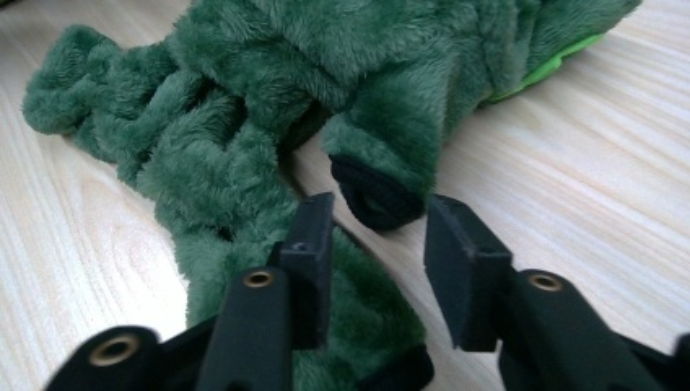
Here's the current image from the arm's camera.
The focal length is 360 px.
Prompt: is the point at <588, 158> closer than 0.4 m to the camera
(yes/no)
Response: Yes.

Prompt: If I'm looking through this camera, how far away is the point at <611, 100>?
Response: 0.162 m.

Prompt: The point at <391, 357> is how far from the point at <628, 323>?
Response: 0.083 m.

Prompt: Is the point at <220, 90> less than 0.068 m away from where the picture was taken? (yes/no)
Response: No.

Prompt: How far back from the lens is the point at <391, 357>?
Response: 0.108 m.

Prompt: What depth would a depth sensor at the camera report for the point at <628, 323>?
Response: 0.120 m.

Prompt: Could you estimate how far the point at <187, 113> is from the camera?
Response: 0.148 m.

